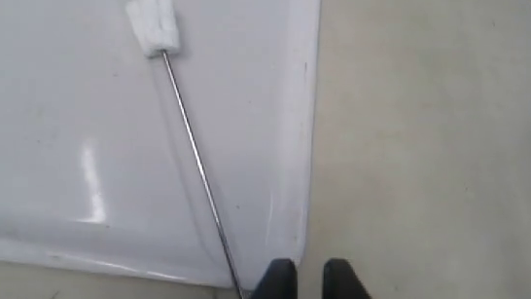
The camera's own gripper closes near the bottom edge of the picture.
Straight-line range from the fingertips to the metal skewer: 120 millimetres.
